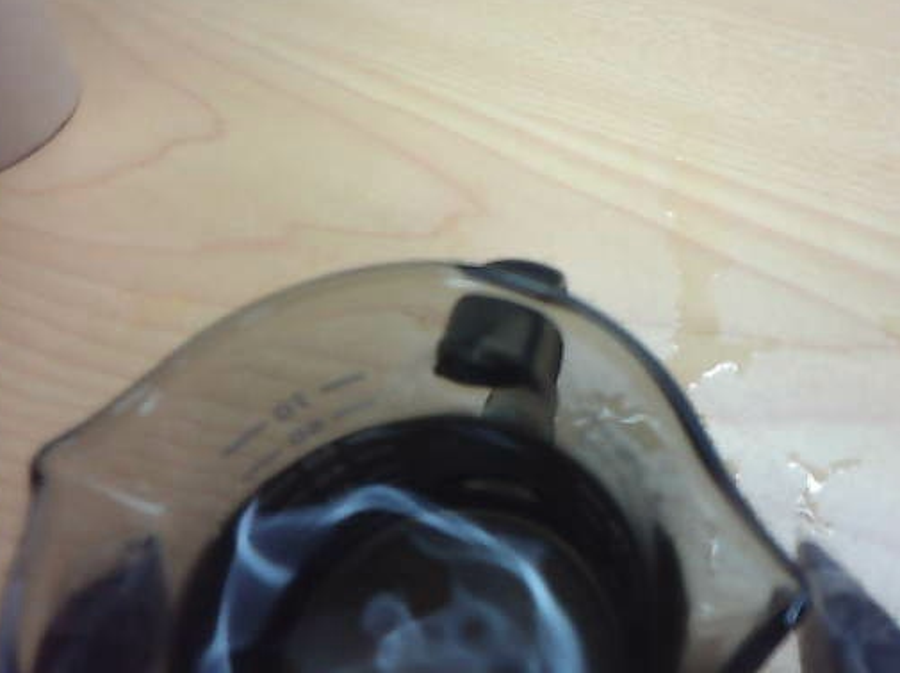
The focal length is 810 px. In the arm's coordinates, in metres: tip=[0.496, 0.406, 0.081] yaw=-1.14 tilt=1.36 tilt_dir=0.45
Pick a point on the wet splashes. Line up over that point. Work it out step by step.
Wet splashes: pixel (758, 406)
Where the gripper would land: (490, 608)
Offset right in the picture: about 0.043 m
Offset up in the picture: about 0.040 m
Picture right, in the arm's axes = (cos(yaw), sin(yaw)) = (cos(-1.14), sin(-1.14)) = (0.418, -0.909)
Picture up, in the arm's axes = (-sin(yaw), cos(yaw)) = (0.909, 0.418)
Move = offset right * picture right + offset up * picture up = 0.043 * (0.418, -0.909) + 0.040 * (0.909, 0.418) = (0.054, -0.022) m
New position = tip + move = (0.496, 0.406) + (0.054, -0.022) = (0.550, 0.384) m
Distance to move = sqrt(0.054^2 + (-0.022)^2) = 0.058 m
Lined up already (within 0.02 m)? 0.058 >= 0.02, so no
